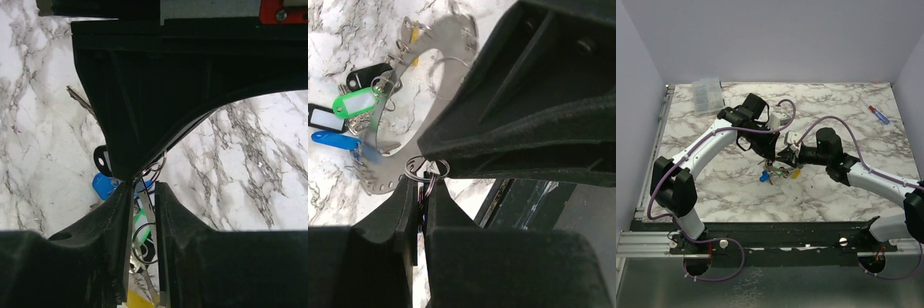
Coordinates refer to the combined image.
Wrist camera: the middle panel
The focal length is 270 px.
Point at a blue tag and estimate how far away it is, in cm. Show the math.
Pixel: (335, 139)
Edges: (312, 134), (359, 145)
Span in the image = √((359 − 312)² + (145 − 134)²) = 48 px
Real span ≈ 4.6 cm
Distance = focal length × real span / span in the image = 270 × 4.6 / 48 = 25.9 cm
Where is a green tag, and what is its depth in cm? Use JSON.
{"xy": [356, 104], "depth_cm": 25.9}
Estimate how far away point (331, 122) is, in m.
0.27
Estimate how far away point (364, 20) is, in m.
0.26
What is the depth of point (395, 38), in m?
0.27
